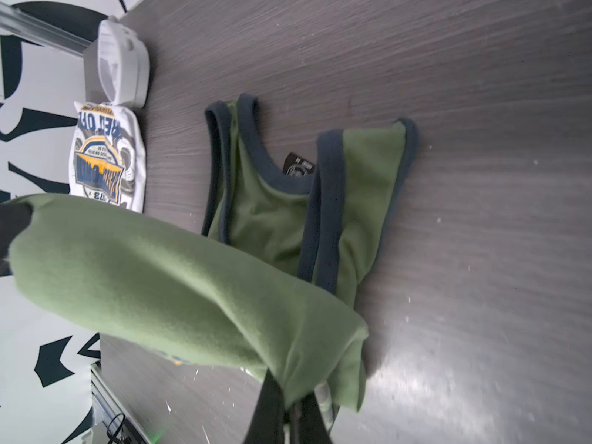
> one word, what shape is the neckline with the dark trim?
Curved
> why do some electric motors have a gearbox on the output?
It trades speed for torque, so a fast motor can drive a heavier load slowly.
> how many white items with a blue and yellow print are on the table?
One
> Quick one: depth of the point @ (122, 61)?
That's 34.1 cm.
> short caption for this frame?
Gripper lifting a green garment
> What's the as-the-crow-flies distance from the point @ (122, 61) to pixel (172, 353)?
The distance is about 39.5 cm.
